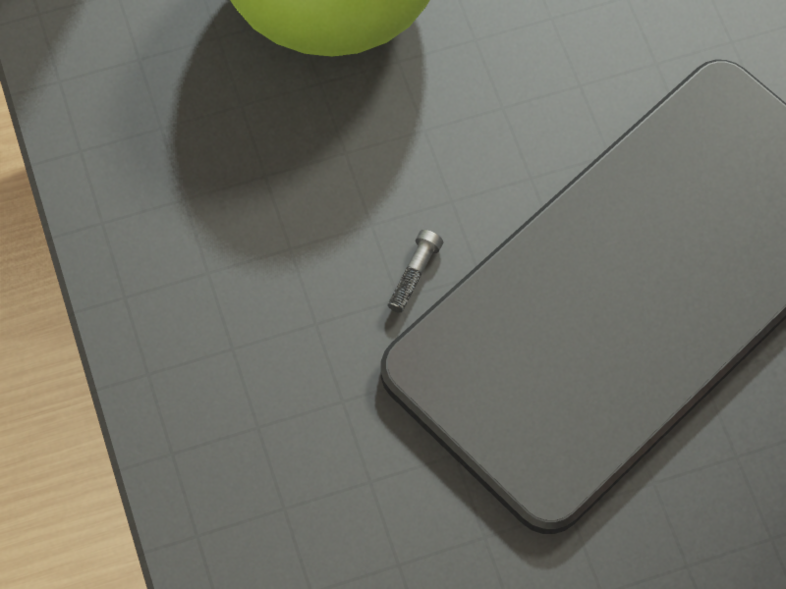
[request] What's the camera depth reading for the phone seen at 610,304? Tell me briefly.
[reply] 554 mm or so.
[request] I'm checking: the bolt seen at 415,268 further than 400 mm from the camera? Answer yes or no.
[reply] Yes.
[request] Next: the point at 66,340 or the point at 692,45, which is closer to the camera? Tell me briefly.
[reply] The point at 692,45, it seems.
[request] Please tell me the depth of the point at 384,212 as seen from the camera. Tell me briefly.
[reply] About 574 mm.
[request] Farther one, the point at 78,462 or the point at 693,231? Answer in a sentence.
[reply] My answer is the point at 78,462.
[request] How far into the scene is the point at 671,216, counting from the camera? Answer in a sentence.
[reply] Its depth is about 566 mm.
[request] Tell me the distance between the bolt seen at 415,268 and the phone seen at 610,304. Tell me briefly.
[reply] About 57 mm.
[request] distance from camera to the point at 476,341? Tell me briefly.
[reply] About 549 mm from the camera.
